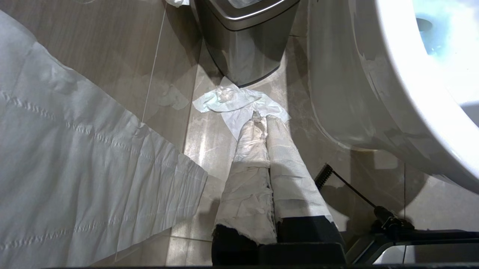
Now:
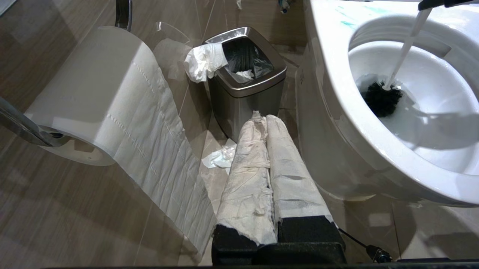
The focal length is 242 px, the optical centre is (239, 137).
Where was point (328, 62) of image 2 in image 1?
out of view
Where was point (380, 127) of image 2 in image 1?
[443, 99]
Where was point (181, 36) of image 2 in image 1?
out of view
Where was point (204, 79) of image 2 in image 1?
[186, 2]
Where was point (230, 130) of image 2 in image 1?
[225, 65]
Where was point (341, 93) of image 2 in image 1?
[391, 38]
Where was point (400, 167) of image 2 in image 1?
[463, 163]
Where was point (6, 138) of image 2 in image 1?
out of view
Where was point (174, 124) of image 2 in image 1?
[122, 124]
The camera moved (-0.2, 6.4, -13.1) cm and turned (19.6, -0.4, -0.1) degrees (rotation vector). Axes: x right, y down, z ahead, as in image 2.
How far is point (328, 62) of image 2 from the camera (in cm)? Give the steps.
In image 1: out of view, so can't triangulate
Depth by eye ≈ 47.4 cm
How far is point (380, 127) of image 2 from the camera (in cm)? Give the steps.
In image 1: (443, 99)
Lens distortion: too large to triangulate
Depth by eye ≈ 39.3 cm
